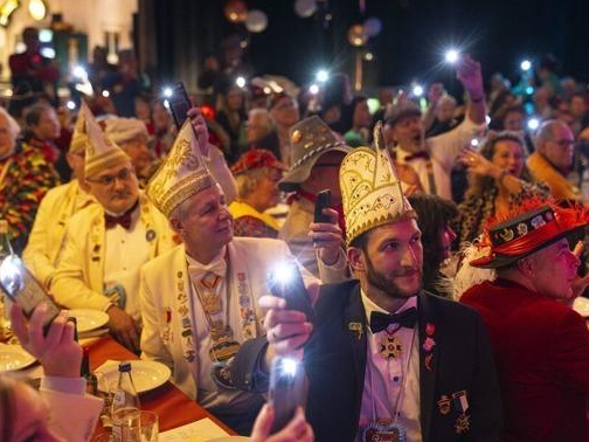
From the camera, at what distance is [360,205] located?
2.44 m

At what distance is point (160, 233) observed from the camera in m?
4.23

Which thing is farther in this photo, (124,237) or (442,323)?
(124,237)

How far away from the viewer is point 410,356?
243 cm

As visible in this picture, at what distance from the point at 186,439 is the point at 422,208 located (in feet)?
4.79

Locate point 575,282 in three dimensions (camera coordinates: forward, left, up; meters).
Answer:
(3.05, -1.23, -0.27)

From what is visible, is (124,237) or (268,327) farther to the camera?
(124,237)

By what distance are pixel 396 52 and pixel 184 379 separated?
15869mm

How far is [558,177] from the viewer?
5848mm

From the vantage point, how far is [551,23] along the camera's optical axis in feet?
55.4

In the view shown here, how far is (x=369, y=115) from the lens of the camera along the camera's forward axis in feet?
28.7

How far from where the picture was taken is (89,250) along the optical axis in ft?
14.0

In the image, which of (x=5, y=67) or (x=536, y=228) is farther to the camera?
(x=5, y=67)

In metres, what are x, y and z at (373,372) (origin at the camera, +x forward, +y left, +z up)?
(2.42, -0.27, -0.52)

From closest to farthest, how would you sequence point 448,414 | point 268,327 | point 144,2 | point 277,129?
point 268,327 < point 448,414 < point 277,129 < point 144,2

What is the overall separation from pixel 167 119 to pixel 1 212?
12.1ft

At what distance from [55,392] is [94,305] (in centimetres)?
216

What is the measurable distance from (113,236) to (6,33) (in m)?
16.8

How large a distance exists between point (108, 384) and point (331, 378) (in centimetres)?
94

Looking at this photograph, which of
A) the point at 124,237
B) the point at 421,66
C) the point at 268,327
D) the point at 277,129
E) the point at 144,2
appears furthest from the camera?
the point at 421,66

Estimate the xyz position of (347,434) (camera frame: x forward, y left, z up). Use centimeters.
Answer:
(234, -18, -71)

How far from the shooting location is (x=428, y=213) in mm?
3209

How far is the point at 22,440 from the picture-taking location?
4.79 feet
